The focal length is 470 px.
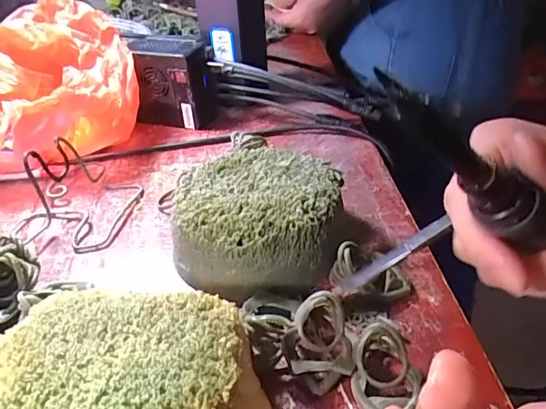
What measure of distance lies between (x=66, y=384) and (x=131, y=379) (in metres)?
0.026

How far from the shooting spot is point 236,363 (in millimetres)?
189

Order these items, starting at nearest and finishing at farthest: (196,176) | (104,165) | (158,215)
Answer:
(196,176), (158,215), (104,165)

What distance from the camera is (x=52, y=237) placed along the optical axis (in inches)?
12.99

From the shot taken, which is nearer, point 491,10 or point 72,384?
point 72,384

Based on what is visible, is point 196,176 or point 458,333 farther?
point 196,176

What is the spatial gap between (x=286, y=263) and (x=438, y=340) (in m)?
0.087

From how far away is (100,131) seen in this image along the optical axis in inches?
14.84

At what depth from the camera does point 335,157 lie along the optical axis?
394 millimetres

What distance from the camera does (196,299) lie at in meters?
0.215

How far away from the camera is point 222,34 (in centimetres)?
44.6

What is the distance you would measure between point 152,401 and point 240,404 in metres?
0.034

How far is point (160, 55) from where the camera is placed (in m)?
0.418

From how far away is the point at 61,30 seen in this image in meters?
0.404

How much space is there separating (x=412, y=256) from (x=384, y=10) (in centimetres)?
48.6

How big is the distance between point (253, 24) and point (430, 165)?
0.382 m

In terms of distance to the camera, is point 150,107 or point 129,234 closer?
point 129,234

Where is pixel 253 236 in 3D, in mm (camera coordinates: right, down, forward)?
(-10, 17, 253)

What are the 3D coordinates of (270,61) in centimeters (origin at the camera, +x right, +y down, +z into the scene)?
(-0.3, -16.1, 52.5)

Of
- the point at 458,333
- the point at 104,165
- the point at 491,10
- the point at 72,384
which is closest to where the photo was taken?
the point at 72,384

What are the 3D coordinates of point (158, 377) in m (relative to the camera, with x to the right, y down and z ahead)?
(-0.044, 0.067, 0.181)

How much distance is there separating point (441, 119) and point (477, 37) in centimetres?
12.2

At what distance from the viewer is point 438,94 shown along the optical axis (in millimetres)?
681
